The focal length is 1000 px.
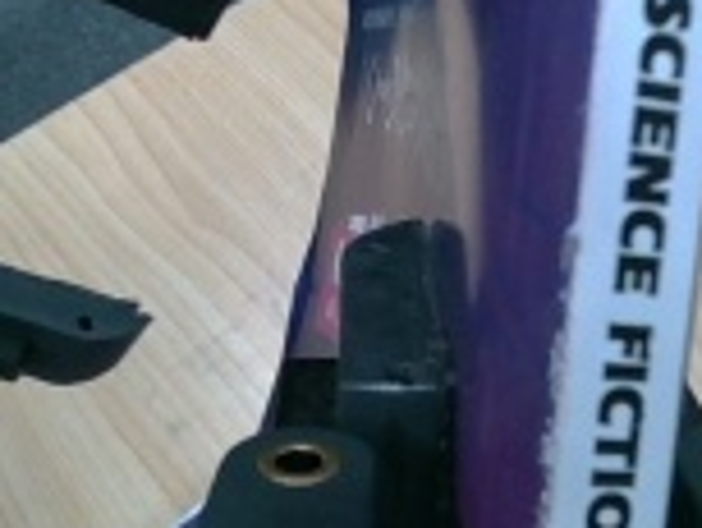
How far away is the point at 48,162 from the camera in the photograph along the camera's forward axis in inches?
16.49

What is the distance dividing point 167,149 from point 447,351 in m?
0.343

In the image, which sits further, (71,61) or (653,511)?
(71,61)

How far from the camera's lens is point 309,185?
390 mm

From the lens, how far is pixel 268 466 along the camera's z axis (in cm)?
7.3

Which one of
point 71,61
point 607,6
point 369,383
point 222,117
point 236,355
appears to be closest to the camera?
point 607,6

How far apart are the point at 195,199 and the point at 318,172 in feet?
0.165

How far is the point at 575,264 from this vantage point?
0.185ft

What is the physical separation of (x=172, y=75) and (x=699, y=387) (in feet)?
0.839

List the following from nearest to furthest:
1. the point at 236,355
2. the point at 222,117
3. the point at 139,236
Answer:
1. the point at 236,355
2. the point at 139,236
3. the point at 222,117

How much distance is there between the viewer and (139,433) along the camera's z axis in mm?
341

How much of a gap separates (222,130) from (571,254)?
1.207 feet

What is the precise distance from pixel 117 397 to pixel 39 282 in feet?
0.595

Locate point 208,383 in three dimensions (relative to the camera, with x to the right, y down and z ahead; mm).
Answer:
(-49, 41, 349)

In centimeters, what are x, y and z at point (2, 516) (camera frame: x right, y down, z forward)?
(-11.4, 8.3, 33.2)

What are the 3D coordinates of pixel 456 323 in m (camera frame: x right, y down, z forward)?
(0.009, 0.005, 0.084)

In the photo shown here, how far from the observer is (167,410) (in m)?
0.345

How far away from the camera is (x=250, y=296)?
36.7cm

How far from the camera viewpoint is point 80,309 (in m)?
0.177

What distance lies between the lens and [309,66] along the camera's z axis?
1.408 feet

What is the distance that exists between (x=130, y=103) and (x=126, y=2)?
0.643 feet

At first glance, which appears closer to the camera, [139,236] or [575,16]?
[575,16]
